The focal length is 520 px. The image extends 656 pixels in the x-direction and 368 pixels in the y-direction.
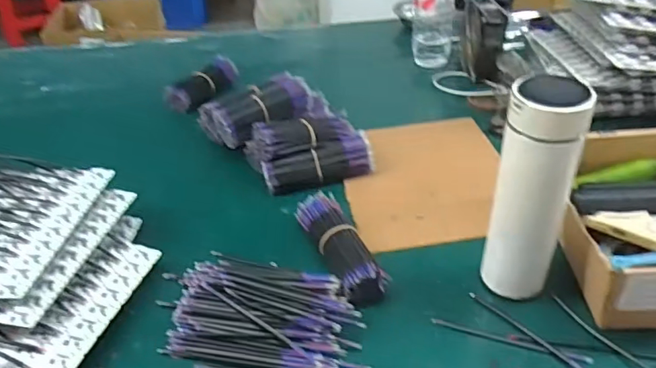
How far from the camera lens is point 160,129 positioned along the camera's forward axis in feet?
2.81

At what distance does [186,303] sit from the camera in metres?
0.52

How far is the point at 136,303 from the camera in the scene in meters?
0.54

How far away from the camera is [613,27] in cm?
72.4

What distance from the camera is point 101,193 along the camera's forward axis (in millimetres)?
595

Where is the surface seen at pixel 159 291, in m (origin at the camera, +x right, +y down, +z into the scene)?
(-0.178, 0.114, 0.553)

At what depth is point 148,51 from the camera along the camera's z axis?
3.514 feet

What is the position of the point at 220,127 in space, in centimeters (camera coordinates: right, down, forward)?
(-15.0, -7.9, 72.8)

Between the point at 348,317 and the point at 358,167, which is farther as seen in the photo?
the point at 358,167

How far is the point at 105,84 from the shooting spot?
0.97 metres

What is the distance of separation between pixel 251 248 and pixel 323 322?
0.16m

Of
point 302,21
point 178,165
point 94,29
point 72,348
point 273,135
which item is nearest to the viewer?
point 72,348

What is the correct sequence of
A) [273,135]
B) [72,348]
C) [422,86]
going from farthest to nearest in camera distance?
[422,86] > [273,135] > [72,348]

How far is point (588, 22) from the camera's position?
77.5cm

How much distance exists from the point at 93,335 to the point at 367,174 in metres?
0.39

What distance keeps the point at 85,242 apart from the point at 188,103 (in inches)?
14.22

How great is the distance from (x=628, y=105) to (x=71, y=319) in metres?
0.80

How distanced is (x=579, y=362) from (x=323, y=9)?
202.1cm

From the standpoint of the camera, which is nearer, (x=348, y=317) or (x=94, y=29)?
(x=348, y=317)

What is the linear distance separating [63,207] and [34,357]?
165 mm

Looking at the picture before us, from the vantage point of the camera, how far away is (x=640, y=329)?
50.5cm

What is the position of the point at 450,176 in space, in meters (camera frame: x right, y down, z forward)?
(0.161, -0.010, 0.687)
